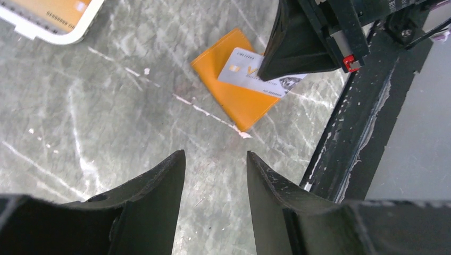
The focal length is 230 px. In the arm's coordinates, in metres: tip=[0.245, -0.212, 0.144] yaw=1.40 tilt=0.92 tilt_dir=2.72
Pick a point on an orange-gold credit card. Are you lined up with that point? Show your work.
Orange-gold credit card: at (60, 11)
Where the gripper would land if lowered straight down: (185, 141)
Error right in the picture ≈ -0.122 m
Error up in the picture ≈ 0.125 m
Picture right, in the arm's axes = (cos(yaw), sin(yaw)) = (cos(1.40), sin(1.40)) = (0.170, 0.985)
Picture up, in the arm's axes = (-sin(yaw), cos(yaw)) = (-0.985, 0.170)
Move = error right * picture right + error up * picture up = -0.122 * (0.170, 0.985) + 0.125 * (-0.985, 0.170) = (-0.144, -0.099) m
Target = tip + move = (0.245, -0.212) + (-0.144, -0.099) = (0.101, -0.311) m
Length of the move = sqrt((-0.144)^2 + (-0.099)^2) = 0.175 m
Lined up (within 0.02 m)? 0.175 >= 0.02, so no
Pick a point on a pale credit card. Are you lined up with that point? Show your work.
Pale credit card: at (239, 73)
Where the gripper would land if lowered straight down: (185, 141)
Error right in the picture ≈ 0.052 m
Error up in the picture ≈ 0.078 m
Picture right, in the arm's axes = (cos(yaw), sin(yaw)) = (cos(1.40), sin(1.40)) = (0.170, 0.985)
Picture up, in the arm's axes = (-sin(yaw), cos(yaw)) = (-0.985, 0.170)
Move = error right * picture right + error up * picture up = 0.052 * (0.170, 0.985) + 0.078 * (-0.985, 0.170) = (-0.068, 0.064) m
Target = tip + move = (0.245, -0.212) + (-0.068, 0.064) = (0.177, -0.148) m
Length of the move = sqrt((-0.068)^2 + 0.064^2) = 0.093 m
Lined up (within 0.02 m)? 0.093 >= 0.02, so no
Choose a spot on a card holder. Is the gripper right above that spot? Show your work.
Card holder: at (246, 103)
Where the gripper would land if lowered straight down: (185, 141)
Error right in the picture ≈ 0.072 m
Error up in the picture ≈ 0.047 m
Picture right, in the arm's axes = (cos(yaw), sin(yaw)) = (cos(1.40), sin(1.40)) = (0.170, 0.985)
Picture up, in the arm's axes = (-sin(yaw), cos(yaw)) = (-0.985, 0.170)
Move = error right * picture right + error up * picture up = 0.072 * (0.170, 0.985) + 0.047 * (-0.985, 0.170) = (-0.034, 0.079) m
Target = tip + move = (0.245, -0.212) + (-0.034, 0.079) = (0.211, -0.133) m
Length of the move = sqrt((-0.034)^2 + 0.079^2) = 0.086 m
Lined up (within 0.02 m)? 0.086 >= 0.02, so no
